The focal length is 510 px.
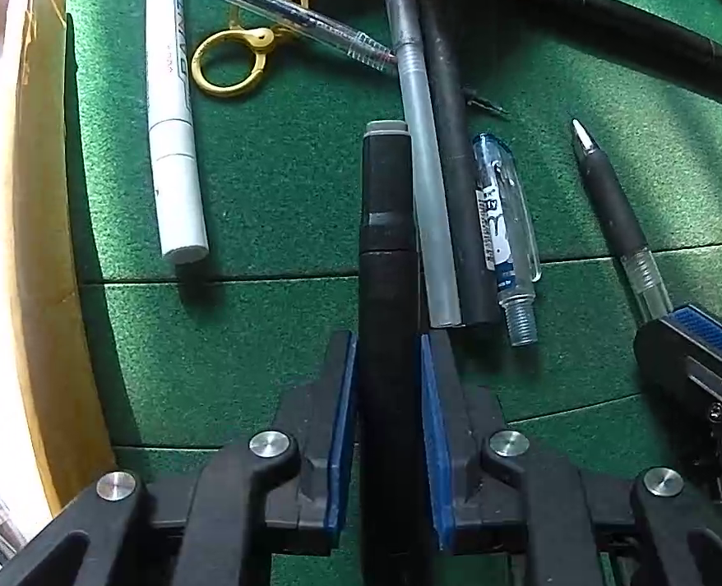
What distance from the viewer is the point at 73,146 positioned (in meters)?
0.152

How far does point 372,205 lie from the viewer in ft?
0.422

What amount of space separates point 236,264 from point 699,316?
145mm

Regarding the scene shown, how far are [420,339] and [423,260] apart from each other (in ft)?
0.103

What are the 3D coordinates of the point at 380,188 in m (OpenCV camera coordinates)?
(0.005, -0.027, 0.129)

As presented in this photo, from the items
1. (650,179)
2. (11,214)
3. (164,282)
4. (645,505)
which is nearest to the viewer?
(645,505)

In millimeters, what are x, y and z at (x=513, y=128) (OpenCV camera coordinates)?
(55, -58, 170)

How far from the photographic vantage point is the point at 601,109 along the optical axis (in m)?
0.177

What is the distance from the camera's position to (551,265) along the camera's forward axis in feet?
0.517

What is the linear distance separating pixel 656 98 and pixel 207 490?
219 millimetres

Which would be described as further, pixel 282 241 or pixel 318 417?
pixel 282 241

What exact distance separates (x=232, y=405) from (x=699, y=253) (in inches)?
6.85

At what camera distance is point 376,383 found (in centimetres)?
12.0

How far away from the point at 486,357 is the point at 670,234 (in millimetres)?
90

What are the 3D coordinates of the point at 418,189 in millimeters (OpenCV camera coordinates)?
(17, -31, 148)

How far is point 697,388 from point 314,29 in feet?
0.557

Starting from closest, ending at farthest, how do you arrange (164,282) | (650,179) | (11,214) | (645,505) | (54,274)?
1. (645,505)
2. (11,214)
3. (54,274)
4. (164,282)
5. (650,179)

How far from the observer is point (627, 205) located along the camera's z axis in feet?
0.509

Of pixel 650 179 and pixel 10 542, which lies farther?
pixel 650 179

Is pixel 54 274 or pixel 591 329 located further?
pixel 591 329

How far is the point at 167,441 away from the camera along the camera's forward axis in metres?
0.133

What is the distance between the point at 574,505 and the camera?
0.222 feet

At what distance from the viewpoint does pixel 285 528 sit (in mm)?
73
